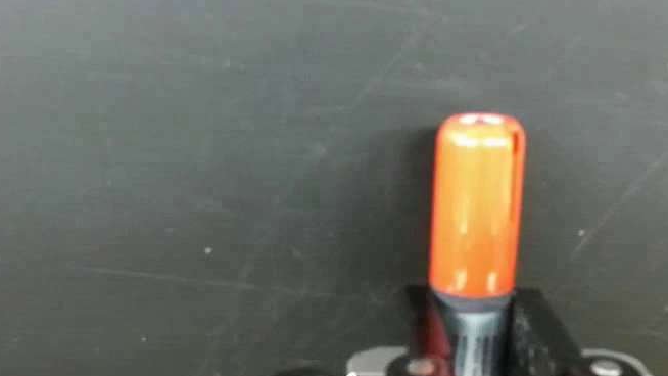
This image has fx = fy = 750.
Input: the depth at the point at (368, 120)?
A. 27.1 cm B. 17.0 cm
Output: B
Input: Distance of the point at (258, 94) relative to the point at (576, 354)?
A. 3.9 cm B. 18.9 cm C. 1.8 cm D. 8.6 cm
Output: D
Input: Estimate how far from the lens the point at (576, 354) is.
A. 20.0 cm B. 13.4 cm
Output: B
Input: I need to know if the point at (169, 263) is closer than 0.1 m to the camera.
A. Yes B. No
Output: B
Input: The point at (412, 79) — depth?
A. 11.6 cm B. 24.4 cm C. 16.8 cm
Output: C
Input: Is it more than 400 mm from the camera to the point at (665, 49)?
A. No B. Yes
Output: A
